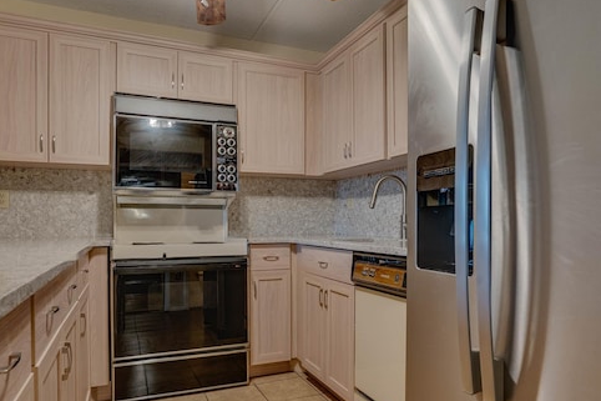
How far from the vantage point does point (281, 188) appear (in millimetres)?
3438

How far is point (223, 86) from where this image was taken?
9.78 feet

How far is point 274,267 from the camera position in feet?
9.14

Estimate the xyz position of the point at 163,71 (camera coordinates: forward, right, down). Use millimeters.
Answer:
(2845, -905, -852)

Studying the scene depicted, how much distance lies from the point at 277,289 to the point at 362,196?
3.15 feet

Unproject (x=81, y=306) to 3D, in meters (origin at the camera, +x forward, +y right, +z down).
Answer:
(1.95, -1.01, 0.49)

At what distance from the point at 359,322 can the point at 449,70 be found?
131 centimetres

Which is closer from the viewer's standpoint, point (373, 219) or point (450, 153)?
point (450, 153)

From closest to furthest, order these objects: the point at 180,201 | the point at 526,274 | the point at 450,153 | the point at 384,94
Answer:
the point at 526,274
the point at 450,153
the point at 384,94
the point at 180,201

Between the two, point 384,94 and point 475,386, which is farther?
point 384,94

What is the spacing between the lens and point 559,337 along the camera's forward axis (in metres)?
0.78

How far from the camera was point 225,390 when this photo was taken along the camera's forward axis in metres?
2.55

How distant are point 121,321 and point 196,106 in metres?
1.41

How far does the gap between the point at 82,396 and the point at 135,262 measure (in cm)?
75

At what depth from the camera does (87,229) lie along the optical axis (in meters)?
2.93

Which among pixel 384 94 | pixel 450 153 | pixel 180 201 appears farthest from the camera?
pixel 180 201

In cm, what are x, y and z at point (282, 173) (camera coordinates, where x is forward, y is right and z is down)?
(313, -13, -20)

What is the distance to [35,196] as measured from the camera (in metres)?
2.84

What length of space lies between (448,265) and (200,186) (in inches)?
76.8

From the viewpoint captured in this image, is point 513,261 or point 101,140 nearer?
point 513,261

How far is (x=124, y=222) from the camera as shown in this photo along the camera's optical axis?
275cm

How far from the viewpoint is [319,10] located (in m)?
2.91

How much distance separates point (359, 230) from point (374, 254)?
1292 mm
